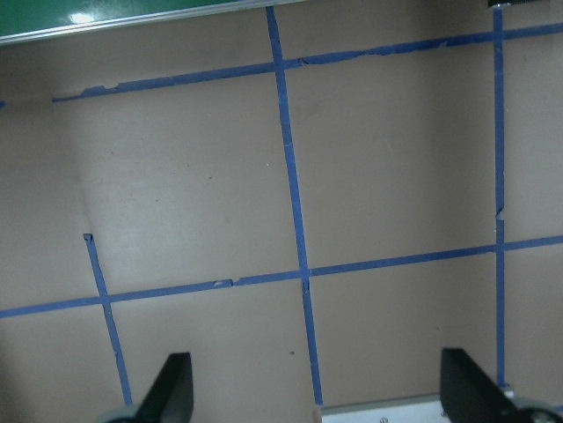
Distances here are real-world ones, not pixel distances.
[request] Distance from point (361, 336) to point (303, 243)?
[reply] Somewhere around 14.4 cm.
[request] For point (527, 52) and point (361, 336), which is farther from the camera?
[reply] I'd go with point (361, 336).
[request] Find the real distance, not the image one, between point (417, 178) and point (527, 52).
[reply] Around 17.9 cm.
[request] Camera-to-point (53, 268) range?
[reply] 49.2 cm.
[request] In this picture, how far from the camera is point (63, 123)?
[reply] Roughly 45.5 cm from the viewpoint.
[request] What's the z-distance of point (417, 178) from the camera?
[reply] The depth is 47.5 cm.
